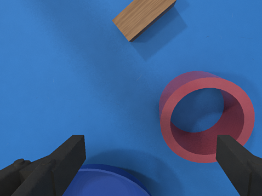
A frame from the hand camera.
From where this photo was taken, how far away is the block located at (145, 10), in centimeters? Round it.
about 16 cm

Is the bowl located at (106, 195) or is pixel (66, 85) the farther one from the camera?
the bowl located at (106, 195)

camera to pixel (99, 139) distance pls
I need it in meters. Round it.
about 0.24 m

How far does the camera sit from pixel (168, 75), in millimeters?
about 197 mm

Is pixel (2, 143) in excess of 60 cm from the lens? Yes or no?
no

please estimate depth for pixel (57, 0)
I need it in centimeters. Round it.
about 19 cm

